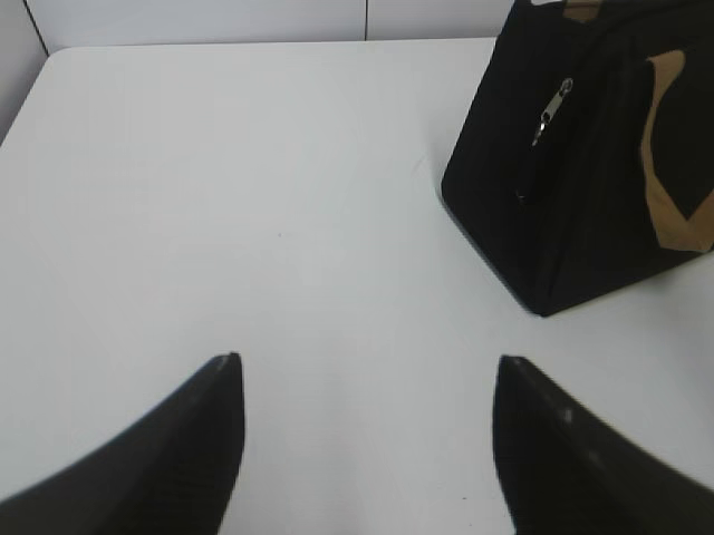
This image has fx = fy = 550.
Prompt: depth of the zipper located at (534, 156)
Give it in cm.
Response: 35.6 cm

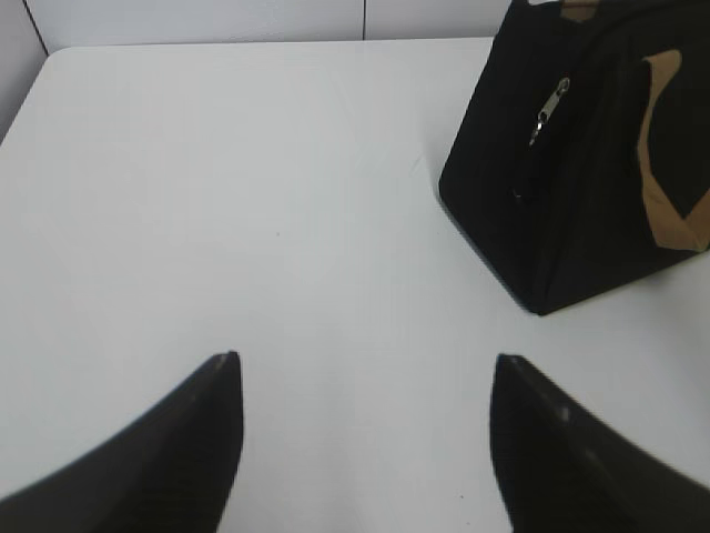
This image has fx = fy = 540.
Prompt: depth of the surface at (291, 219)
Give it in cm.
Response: 48.1 cm

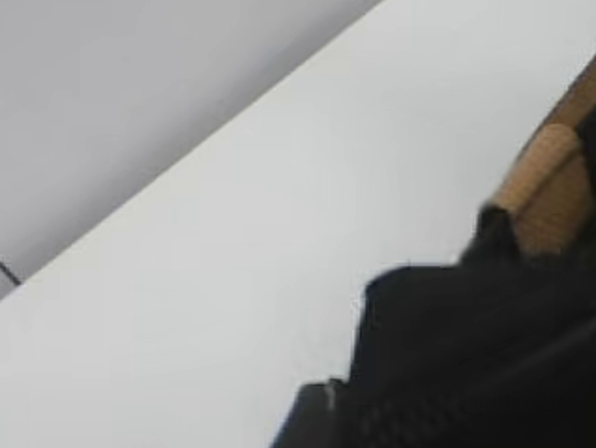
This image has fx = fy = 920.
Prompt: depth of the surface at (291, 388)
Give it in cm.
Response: 34.9 cm

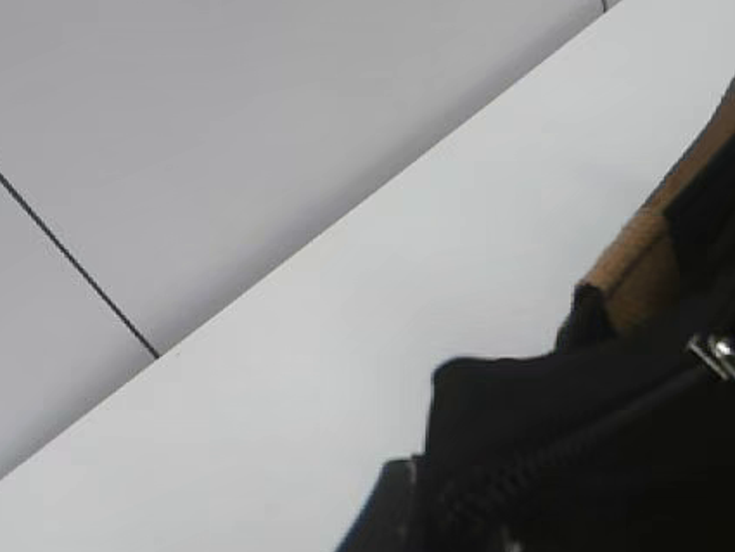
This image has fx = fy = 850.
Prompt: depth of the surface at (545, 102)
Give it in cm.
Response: 49.1 cm

